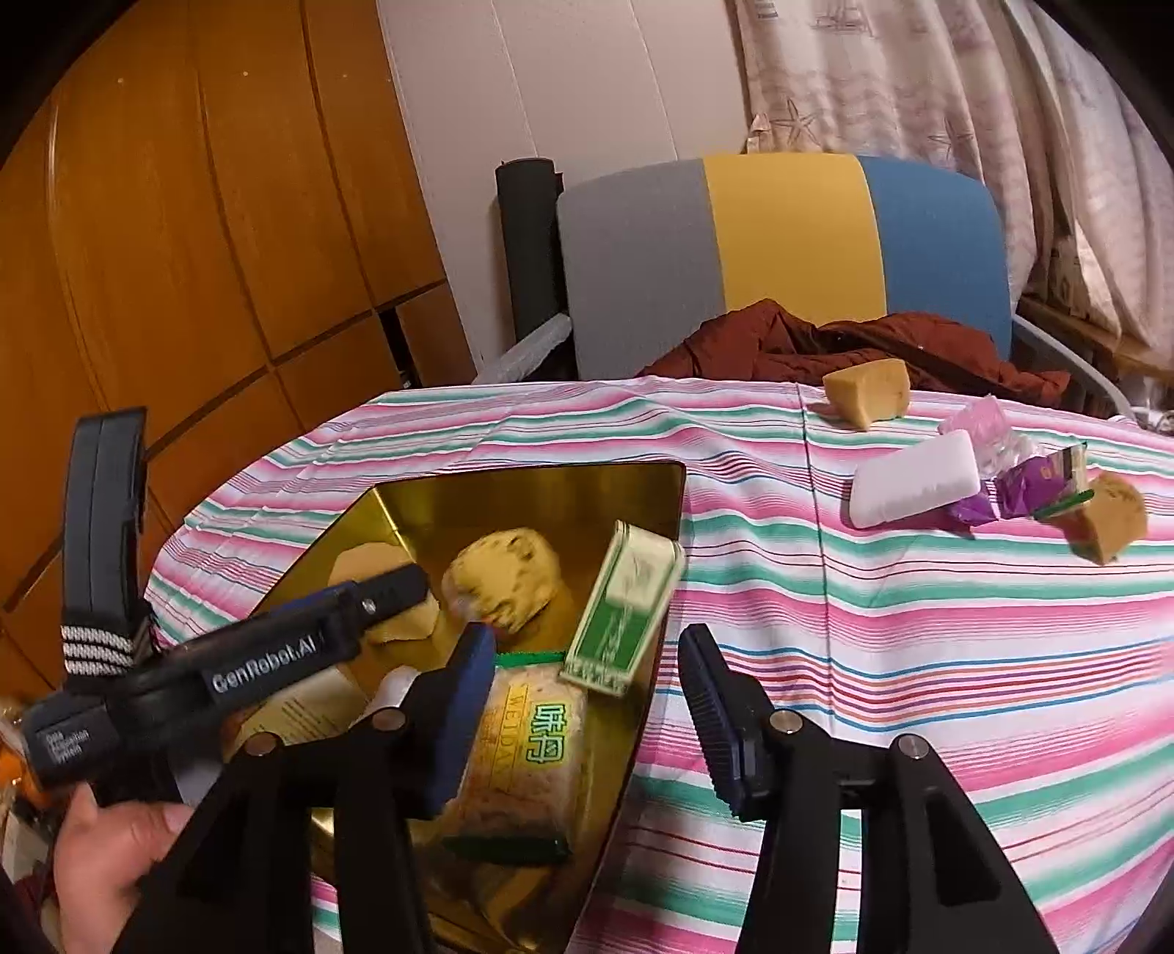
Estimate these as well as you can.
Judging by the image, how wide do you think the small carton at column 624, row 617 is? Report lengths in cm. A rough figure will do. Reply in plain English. Width-wise, the small carton at column 624, row 617 comes in at 3 cm.
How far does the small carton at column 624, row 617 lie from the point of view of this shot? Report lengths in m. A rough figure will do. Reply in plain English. Relative to the camera, the small carton at column 624, row 617 sits at a depth of 0.19 m.
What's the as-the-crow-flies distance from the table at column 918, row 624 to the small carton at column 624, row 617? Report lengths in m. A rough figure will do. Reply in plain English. distance from the table at column 918, row 624 to the small carton at column 624, row 617 is roughly 0.17 m
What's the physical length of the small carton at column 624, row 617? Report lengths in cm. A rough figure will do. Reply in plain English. Measured along its longest side, the small carton at column 624, row 617 is about 8 cm.
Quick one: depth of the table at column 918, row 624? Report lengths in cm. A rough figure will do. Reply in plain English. Along the camera's viewing axis, the table at column 918, row 624 is 19 cm out.
